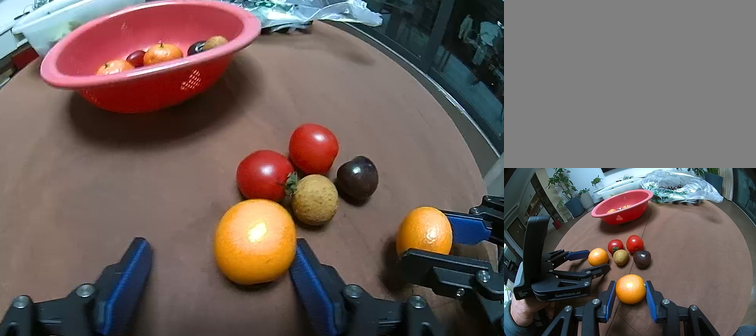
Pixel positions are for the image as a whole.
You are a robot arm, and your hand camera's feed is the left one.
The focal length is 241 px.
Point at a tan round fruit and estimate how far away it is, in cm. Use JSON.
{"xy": [314, 198], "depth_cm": 13.1}
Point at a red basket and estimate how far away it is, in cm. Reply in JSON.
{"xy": [149, 87], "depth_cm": 15.8}
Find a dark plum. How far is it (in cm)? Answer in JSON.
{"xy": [358, 177], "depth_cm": 14.2}
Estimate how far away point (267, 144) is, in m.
0.20
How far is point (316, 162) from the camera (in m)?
0.15
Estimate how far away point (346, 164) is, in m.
0.15
